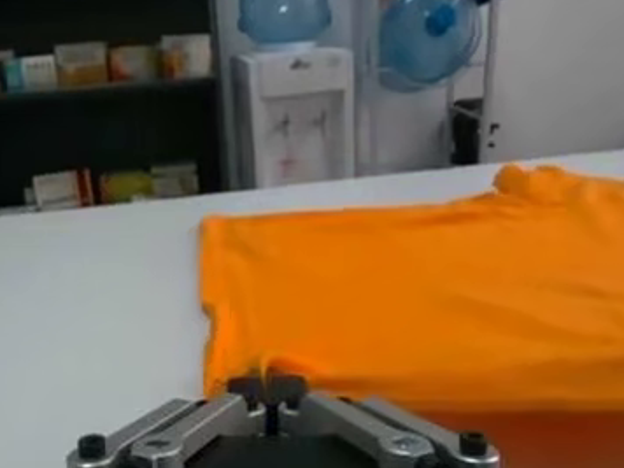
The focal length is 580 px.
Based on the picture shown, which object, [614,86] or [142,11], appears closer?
[142,11]

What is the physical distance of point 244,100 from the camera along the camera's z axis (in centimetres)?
161.4

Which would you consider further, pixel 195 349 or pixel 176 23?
pixel 176 23

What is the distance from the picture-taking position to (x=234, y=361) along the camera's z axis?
13.98 inches

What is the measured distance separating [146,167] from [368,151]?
2.505 ft

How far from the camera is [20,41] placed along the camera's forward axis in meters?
1.649

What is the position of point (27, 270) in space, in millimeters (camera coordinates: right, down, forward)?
(-268, 35, 510)

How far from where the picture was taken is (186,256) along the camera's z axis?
1.745ft

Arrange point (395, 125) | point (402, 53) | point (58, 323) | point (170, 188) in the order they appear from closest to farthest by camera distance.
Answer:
point (58, 323), point (402, 53), point (170, 188), point (395, 125)

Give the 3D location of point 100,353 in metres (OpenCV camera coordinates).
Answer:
(-0.146, 0.082, 0.381)

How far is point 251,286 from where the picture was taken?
18.10 inches

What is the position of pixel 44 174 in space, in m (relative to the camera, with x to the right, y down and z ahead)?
(-0.872, -0.194, 1.780)

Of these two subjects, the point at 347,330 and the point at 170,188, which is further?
the point at 170,188

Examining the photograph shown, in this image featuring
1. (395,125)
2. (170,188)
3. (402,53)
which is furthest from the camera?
(395,125)

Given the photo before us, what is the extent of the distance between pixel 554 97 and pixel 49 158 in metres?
1.790

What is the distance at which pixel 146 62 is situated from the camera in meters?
1.694

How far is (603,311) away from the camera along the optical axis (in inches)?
16.18

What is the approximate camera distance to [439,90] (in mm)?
2062

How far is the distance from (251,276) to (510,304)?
198mm

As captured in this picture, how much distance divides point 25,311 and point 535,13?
2089 mm

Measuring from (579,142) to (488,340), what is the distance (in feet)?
7.123

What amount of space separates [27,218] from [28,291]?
0.710 feet

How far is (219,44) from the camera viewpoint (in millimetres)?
1762
